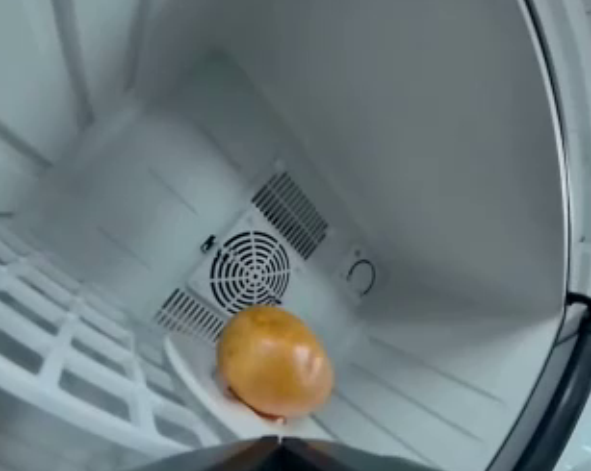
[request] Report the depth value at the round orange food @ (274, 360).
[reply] Its depth is about 5.8 in.
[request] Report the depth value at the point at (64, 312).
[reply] Its depth is about 4.0 in.
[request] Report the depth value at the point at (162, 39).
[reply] Its depth is about 6.2 in.
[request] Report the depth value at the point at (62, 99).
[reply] Its depth is about 4.4 in.
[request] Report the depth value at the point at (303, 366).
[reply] Its depth is about 5.9 in.
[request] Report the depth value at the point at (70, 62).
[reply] Its depth is about 3.7 in.
